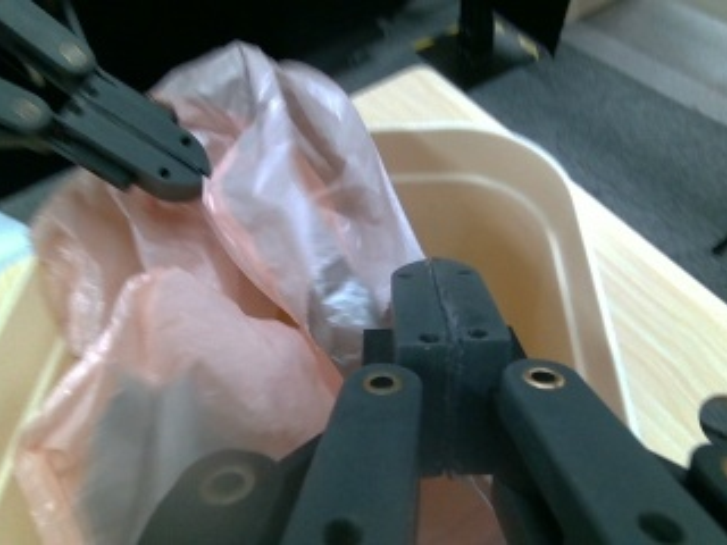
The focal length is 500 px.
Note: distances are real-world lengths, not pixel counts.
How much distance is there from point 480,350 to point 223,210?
9.4 centimetres

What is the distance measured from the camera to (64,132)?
0.137m

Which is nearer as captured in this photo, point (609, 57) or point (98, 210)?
point (98, 210)

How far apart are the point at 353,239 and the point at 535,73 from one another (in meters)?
1.773

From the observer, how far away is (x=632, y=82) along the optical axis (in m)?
1.569

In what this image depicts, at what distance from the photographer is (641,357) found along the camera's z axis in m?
0.409

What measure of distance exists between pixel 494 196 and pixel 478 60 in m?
1.747

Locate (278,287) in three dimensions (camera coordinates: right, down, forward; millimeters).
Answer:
(-22, 4, 127)

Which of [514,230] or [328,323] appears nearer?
[328,323]

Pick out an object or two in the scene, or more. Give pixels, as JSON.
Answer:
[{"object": "film", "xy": [282, 194]}]

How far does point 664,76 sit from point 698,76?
0.334 feet

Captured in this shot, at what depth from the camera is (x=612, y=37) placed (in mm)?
1717

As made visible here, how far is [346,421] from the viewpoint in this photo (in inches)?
2.47

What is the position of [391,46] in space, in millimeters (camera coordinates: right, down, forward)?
(108, -845, 1836)

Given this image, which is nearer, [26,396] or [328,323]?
[328,323]

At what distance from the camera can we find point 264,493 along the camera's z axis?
55mm

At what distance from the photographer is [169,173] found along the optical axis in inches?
5.75

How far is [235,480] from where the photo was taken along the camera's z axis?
0.058 meters
